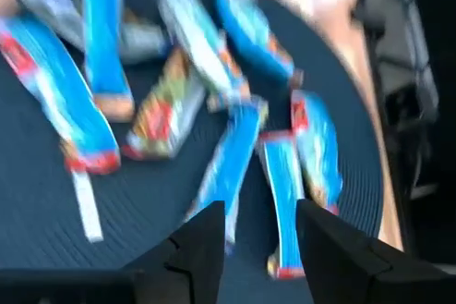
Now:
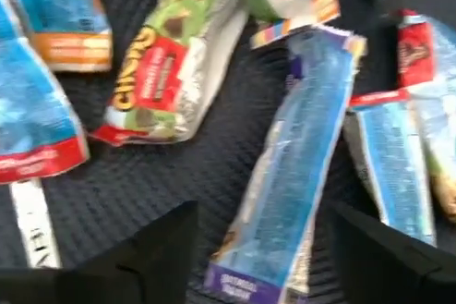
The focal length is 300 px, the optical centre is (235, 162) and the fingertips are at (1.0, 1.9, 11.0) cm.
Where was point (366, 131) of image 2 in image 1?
[268, 155]
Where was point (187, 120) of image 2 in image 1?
[173, 147]
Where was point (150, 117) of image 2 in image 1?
[155, 143]
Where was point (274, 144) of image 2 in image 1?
[216, 161]
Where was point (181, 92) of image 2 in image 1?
[171, 132]
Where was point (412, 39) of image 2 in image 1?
[297, 105]
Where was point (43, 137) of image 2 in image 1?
[100, 149]
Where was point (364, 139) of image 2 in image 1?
[267, 159]
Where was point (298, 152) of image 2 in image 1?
[229, 165]
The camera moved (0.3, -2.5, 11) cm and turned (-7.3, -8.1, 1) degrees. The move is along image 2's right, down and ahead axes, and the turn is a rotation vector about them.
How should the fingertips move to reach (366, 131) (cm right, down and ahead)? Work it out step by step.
Same point in image 1: (268, 155)
Lens distortion: small
Without the rotation = (268, 155) rotated by (7.3, 8.1, -1) degrees = (312, 115)
Shift in x = 312 - 366 = -54 px
Pixels from centre = 312 - 235 = 77 px
Depth = (focal length * move right - pixels from centre * move ahead) / shift = (300 * 0.3 - 77 * 11) / (-54) = (90 - 847) / (-54) = -757 / (-54) = 14.0 cm
Right of the camera = (x - centre x) * depth / focal length = (366 - 235) * 14.0 / 300 = 6.1 cm
Down from the camera = (y - centre y) * depth / focal length = (131 - 162) * 14.0 / 300 = -1.4 cm
Offset = (right, down, depth) - fingertips = (6.1, -1.4, 14.0) - (1.0, 1.9, 11.0) = (5.1, -3.3, 3.0) cm
Between the fingers? no
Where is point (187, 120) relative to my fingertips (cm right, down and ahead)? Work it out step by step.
Same point in image 1: (173, 147)
Lens distortion: small
Without the rotation = (173, 147) rotated by (7.3, 8.1, -1) degrees = (215, 110)
Shift in x = 215 - 187 = 28 px
Pixels from centre = 215 - 235 = -20 px
Depth = (focal length * move right - pixels from centre * move ahead) / shift = (300 * 0.3 - (-20) * 11) / 28 = (90 - (-220)) / 28 = 310 / 28 = 11.1 cm
Right of the camera = (x - centre x) * depth / focal length = (187 - 235) * 11.1 / 300 = -1.8 cm
Down from the camera = (y - centre y) * depth / focal length = (120 - 162) * 11.1 / 300 = -1.6 cm
Offset = (right, down, depth) - fingertips = (-1.8, -1.6, 11.1) - (1.0, 1.9, 11.0) = (-2.8, -3.5, 0.1) cm
Between the fingers? no
